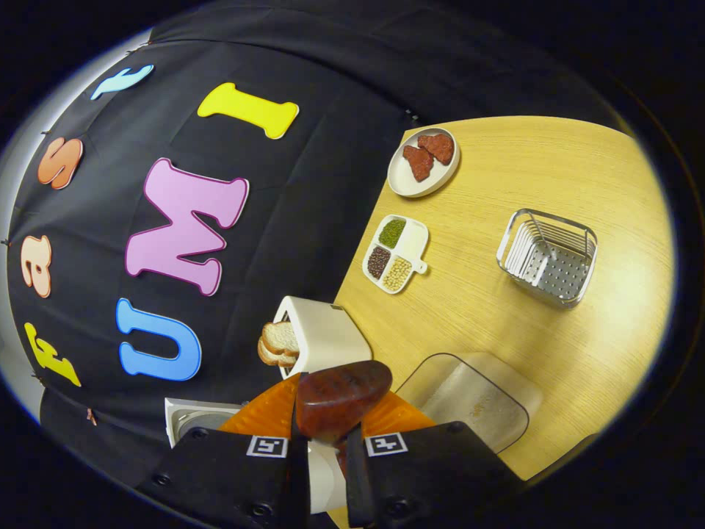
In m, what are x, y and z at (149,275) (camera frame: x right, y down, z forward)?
(-0.560, 0.030, 0.473)

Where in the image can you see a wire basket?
(548, 257)

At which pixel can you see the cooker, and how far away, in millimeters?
(197, 415), 308 millimeters

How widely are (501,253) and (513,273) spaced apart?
0.032m

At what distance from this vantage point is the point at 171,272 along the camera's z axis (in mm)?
506

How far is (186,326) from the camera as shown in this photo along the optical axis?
1.794 feet

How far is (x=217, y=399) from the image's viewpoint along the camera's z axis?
0.614 m

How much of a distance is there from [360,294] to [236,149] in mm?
552

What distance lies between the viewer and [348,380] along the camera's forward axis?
0.081 metres

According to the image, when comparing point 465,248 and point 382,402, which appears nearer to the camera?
point 382,402

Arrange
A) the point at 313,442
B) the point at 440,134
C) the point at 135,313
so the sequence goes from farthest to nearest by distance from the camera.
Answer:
the point at 135,313
the point at 440,134
the point at 313,442

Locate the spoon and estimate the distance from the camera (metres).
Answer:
(340, 397), 0.073 metres

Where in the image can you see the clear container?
(476,400)

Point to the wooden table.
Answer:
(512, 169)

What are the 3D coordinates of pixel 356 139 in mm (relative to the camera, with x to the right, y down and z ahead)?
(26, -460, 666)

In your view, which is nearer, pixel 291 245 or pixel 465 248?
pixel 465 248

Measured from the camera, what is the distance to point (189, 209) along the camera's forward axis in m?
0.498

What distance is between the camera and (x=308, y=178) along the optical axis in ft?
2.062

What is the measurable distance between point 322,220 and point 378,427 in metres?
0.649

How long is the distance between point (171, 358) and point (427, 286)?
0.772 meters

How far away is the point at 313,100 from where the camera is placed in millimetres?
570

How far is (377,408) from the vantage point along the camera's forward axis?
0.298 feet

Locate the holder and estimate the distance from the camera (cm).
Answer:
(322,338), 40.1 cm
